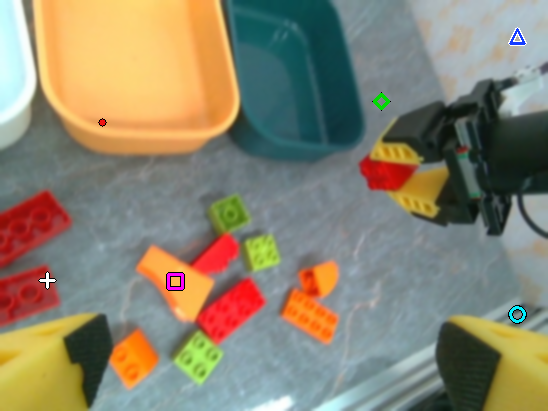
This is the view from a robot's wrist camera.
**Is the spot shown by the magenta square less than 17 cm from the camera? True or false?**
False

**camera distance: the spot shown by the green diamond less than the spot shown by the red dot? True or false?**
False

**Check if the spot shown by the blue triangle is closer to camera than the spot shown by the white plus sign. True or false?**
False

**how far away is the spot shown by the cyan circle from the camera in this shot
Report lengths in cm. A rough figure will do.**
Around 55 cm

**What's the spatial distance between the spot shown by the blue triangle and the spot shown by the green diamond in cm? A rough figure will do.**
Around 28 cm

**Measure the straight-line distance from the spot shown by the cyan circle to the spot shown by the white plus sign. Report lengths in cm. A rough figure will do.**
Around 66 cm

